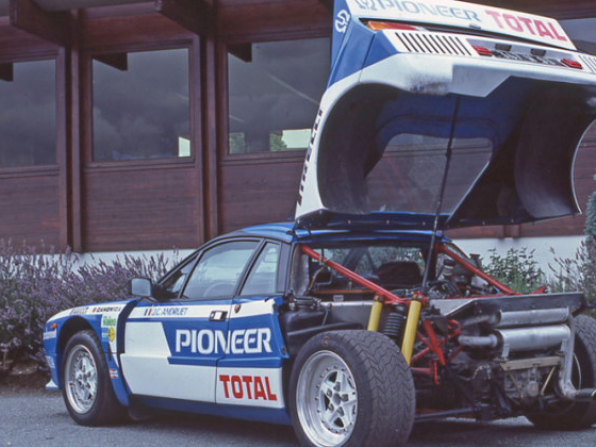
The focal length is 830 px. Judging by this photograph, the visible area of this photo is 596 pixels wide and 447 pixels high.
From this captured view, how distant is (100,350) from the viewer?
666 cm

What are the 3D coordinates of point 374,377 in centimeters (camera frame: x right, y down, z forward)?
(41, 82, 442)

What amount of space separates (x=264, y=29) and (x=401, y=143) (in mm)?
7841

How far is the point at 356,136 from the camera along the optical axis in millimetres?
5427

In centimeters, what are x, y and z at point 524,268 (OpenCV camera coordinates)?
(301, 60, 1096)

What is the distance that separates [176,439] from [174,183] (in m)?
7.52

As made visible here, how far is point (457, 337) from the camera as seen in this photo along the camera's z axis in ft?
16.1

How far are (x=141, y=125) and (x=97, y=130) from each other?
720 millimetres

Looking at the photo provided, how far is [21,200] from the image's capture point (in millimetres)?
13693

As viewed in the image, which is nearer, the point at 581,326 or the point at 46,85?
the point at 581,326

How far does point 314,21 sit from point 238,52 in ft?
4.37

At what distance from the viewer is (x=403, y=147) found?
219 inches

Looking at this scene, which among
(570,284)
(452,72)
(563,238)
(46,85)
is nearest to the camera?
(452,72)

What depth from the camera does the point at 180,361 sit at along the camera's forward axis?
5.89m

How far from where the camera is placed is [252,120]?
42.7 ft

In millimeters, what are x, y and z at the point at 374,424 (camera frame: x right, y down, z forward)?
(402, 1060, 4380)

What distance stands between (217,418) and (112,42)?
27.2ft

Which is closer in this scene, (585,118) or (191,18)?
(585,118)

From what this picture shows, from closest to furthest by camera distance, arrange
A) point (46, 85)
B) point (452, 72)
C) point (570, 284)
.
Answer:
point (452, 72) < point (570, 284) < point (46, 85)

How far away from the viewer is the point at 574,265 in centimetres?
1121

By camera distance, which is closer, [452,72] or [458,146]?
[452,72]

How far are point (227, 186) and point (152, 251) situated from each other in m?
1.57

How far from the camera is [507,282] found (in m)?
10.6
